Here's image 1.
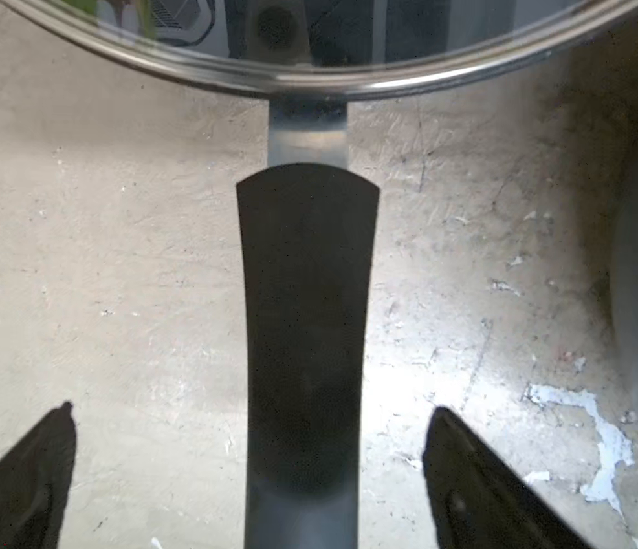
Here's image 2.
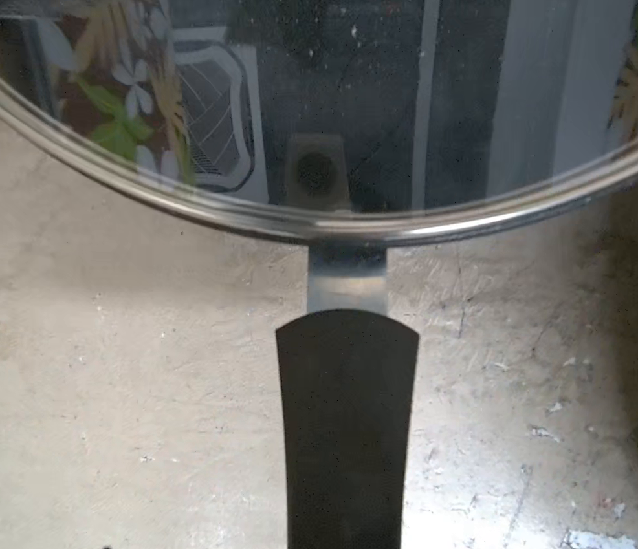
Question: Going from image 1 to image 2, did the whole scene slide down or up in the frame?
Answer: down

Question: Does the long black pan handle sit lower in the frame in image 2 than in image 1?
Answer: yes

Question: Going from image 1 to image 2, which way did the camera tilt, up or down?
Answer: up

